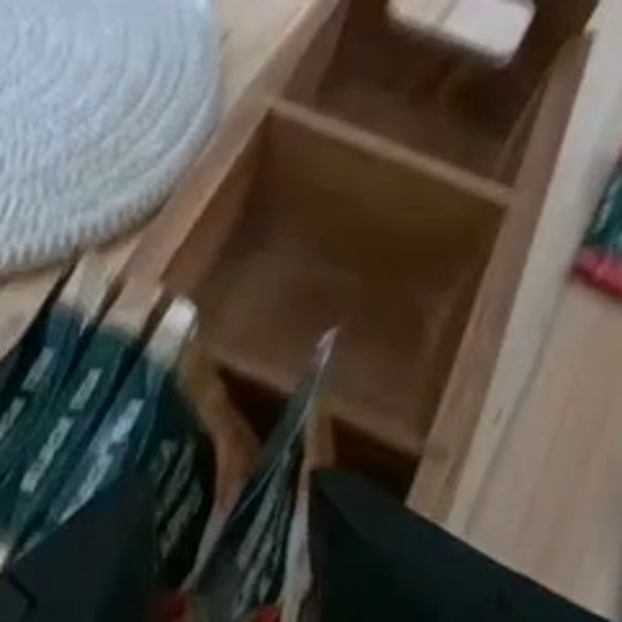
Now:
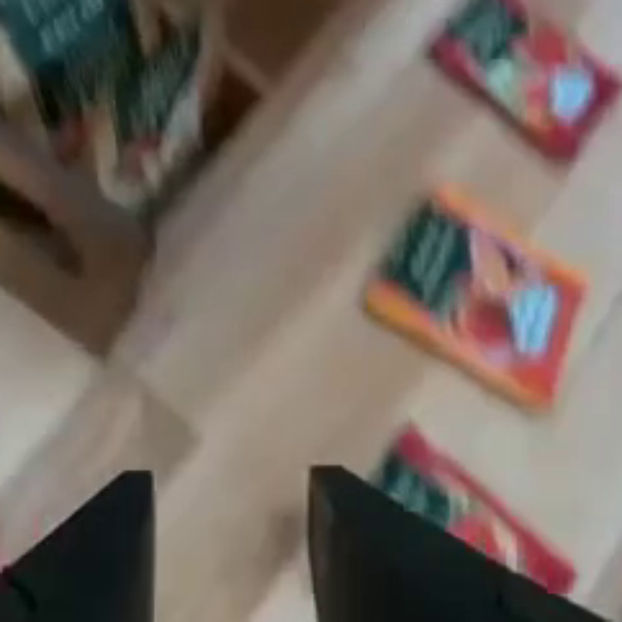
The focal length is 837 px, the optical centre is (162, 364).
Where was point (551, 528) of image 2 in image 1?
out of view
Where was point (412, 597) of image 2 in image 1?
on the gripper
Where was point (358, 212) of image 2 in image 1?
[563, 535]
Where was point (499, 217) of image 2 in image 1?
out of view
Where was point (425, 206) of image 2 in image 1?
out of view
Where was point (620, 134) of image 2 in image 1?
out of view
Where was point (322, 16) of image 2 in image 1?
[435, 277]
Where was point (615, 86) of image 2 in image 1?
out of view
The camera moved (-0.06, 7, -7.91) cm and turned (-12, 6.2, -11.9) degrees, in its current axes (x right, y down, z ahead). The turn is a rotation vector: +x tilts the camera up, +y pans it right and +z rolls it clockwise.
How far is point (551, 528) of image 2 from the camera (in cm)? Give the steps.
In image 1: out of view, so can't triangulate
Estimated depth ≈ 27.8 cm
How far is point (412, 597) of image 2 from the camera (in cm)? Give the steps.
In image 1: it moves with the camera, so can't triangulate
Estimated depth ≈ 7.3 cm
